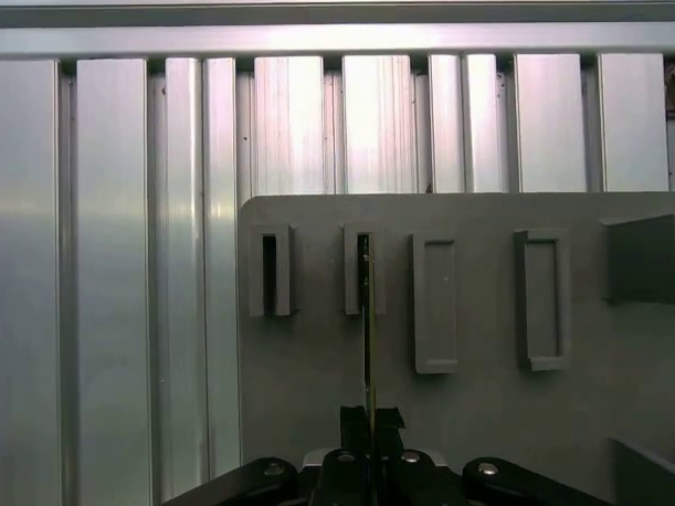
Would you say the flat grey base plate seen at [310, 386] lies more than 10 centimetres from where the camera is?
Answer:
yes
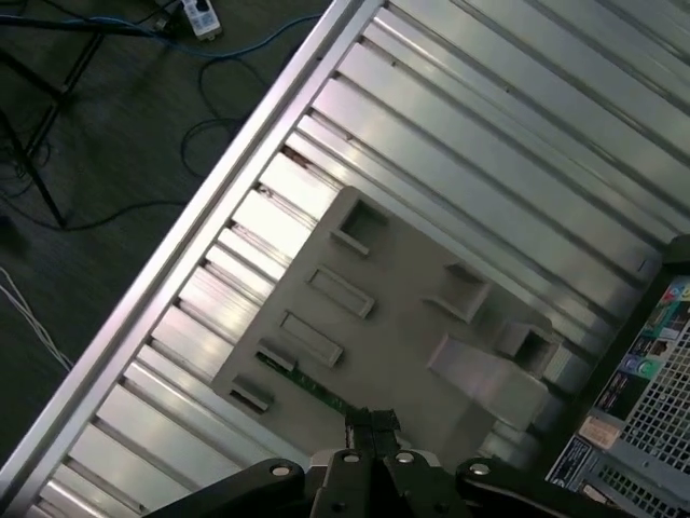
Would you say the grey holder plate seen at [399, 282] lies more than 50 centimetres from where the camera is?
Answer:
no
